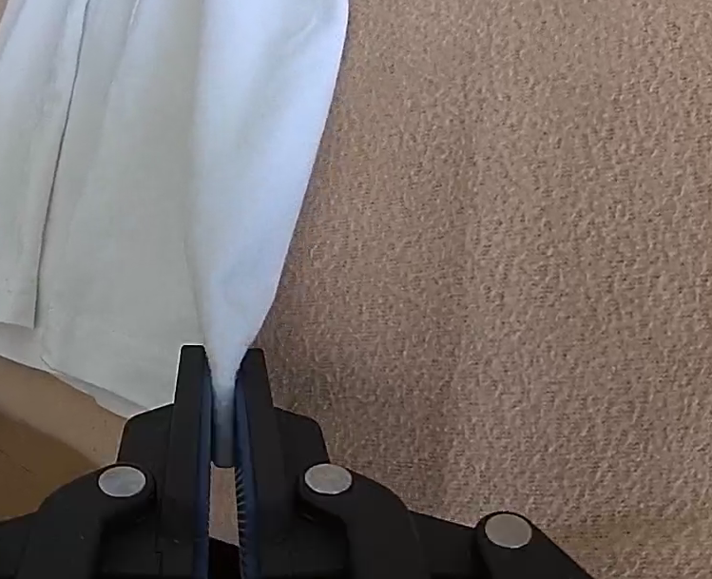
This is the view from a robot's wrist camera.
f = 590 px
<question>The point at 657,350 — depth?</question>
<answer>9.8 cm</answer>
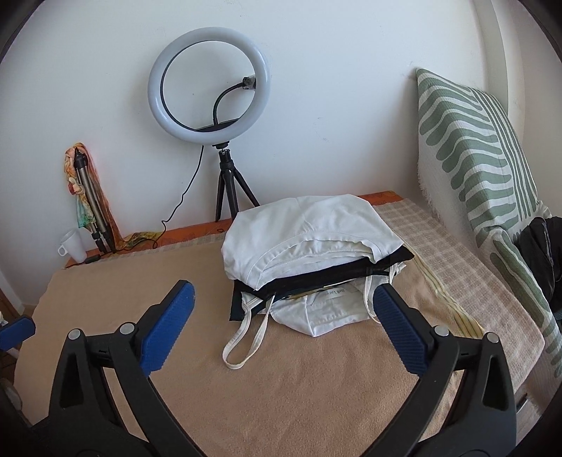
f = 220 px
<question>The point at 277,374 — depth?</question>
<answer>21.9 cm</answer>
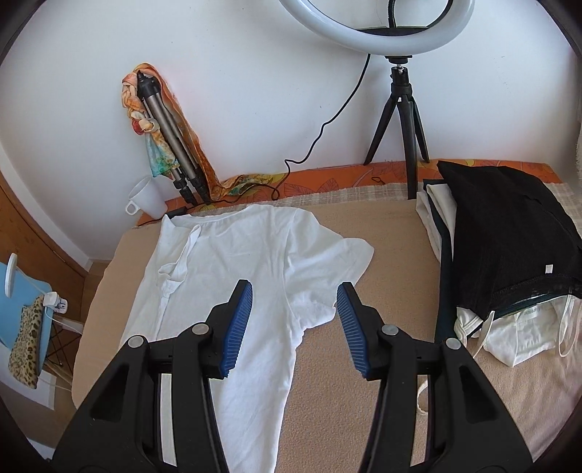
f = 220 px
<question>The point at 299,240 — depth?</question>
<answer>30.6 cm</answer>
